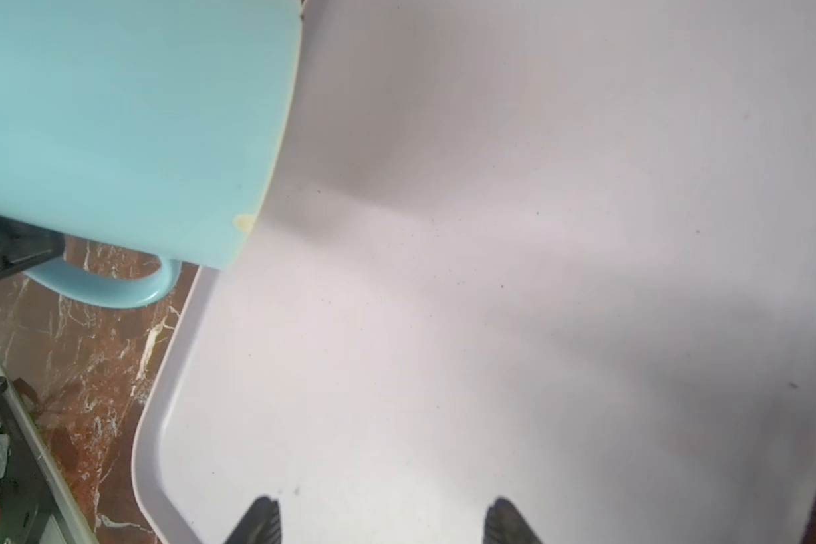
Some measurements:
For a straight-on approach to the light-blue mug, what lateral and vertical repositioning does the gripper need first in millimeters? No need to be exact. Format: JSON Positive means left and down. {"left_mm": 74, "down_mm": -84}
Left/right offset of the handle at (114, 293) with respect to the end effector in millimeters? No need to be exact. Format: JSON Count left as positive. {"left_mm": 91}
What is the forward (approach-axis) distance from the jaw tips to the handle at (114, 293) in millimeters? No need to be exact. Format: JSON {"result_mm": 78}
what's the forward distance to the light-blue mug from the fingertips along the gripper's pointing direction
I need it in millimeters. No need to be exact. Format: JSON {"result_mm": 41}
